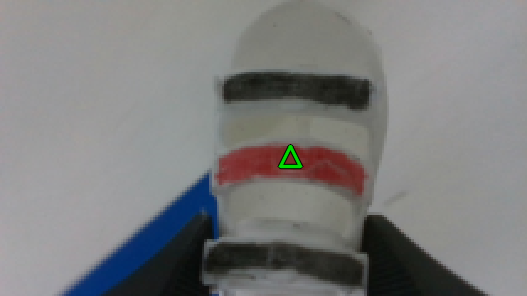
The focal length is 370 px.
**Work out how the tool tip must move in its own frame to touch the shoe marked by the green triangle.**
0.1 cm right, 3.9 cm up, 1.9 cm back

